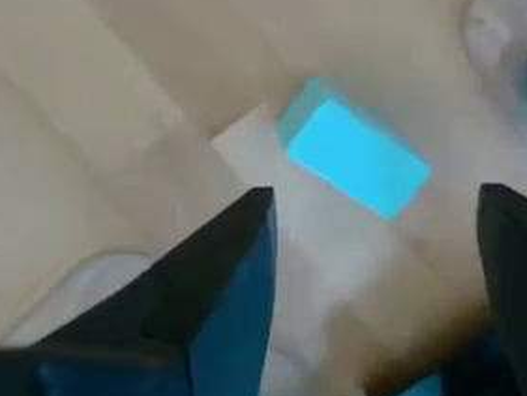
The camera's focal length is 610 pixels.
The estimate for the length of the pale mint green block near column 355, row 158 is 6.8 centimeters.
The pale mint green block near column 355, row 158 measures 3.3 centimeters across.
